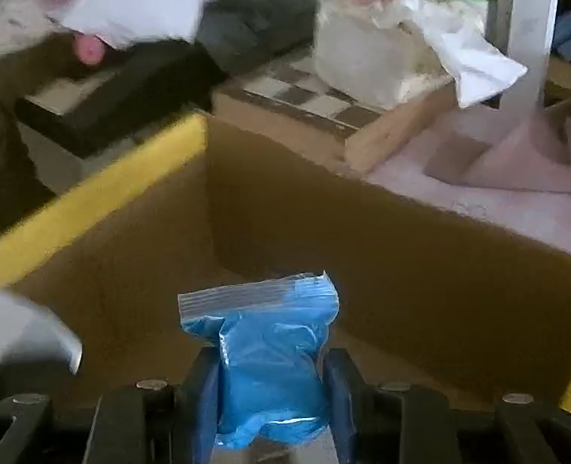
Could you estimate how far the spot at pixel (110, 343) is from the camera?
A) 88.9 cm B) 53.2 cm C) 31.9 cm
C)
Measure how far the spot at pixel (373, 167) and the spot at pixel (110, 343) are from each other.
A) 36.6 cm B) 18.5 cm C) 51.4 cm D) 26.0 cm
D)
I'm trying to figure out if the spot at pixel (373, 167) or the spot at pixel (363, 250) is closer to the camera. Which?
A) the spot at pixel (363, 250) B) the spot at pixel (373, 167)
A)
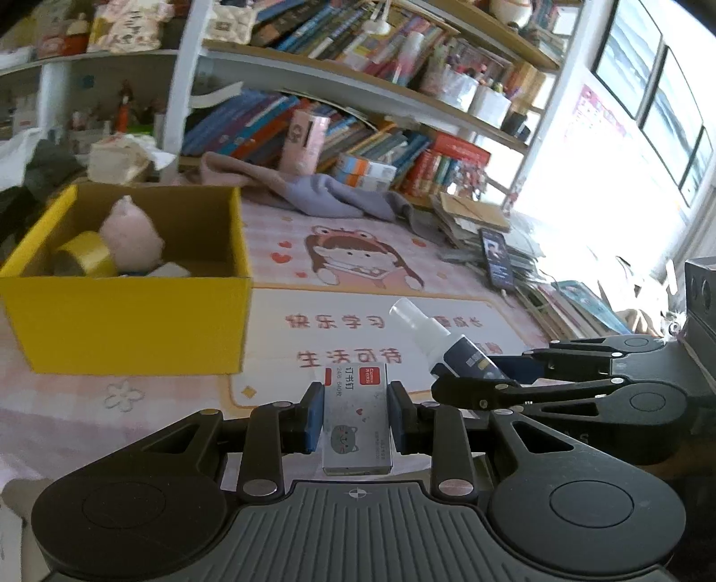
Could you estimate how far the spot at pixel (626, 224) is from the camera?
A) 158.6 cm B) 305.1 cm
A)
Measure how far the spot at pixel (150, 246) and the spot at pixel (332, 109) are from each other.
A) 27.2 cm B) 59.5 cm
B)
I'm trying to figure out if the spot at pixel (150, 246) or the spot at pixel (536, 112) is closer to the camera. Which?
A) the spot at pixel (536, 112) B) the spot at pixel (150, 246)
B)
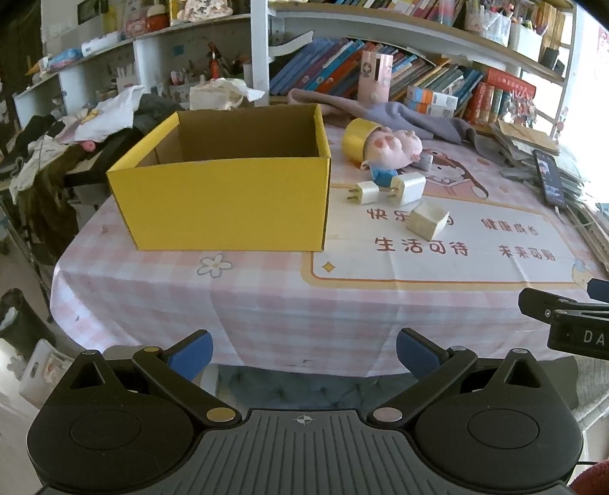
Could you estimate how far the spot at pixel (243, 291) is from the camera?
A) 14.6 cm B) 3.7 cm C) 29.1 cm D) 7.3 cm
C)
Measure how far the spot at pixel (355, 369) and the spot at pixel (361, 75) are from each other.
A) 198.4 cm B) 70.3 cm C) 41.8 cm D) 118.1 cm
B)
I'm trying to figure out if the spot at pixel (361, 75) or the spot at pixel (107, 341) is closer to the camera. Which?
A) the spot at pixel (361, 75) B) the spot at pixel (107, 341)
B)
